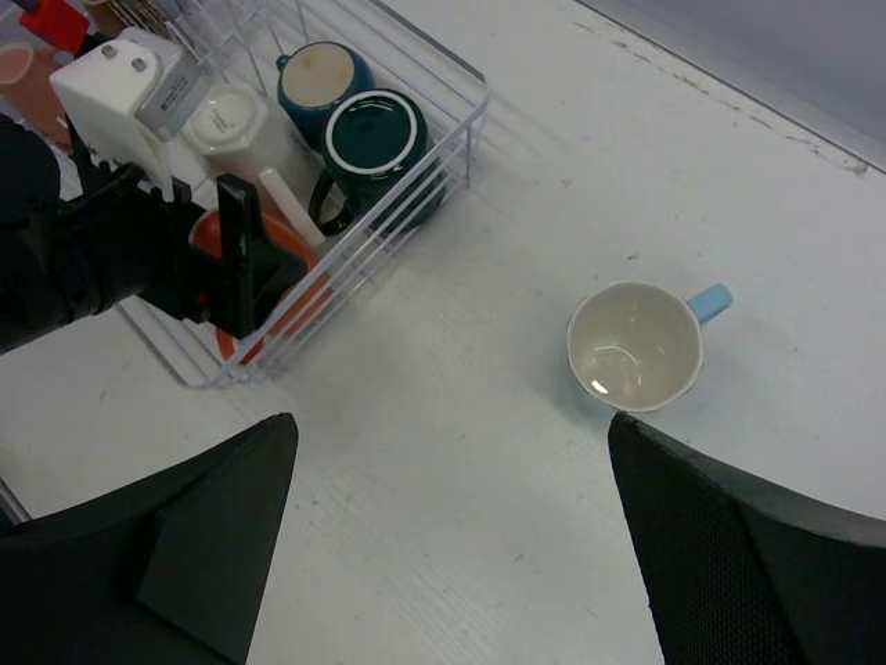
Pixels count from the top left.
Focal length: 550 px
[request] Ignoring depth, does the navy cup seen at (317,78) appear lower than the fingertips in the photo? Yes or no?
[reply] No
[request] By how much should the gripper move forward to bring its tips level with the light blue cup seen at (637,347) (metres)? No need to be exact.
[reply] Approximately 0.16 m
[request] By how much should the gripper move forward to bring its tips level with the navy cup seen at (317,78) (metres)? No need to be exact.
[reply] Approximately 0.36 m
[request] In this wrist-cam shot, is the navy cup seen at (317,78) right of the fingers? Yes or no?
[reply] No
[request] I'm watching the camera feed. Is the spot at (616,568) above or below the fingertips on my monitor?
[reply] Below
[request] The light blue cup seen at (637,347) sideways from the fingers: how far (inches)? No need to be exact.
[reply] Right 5 in
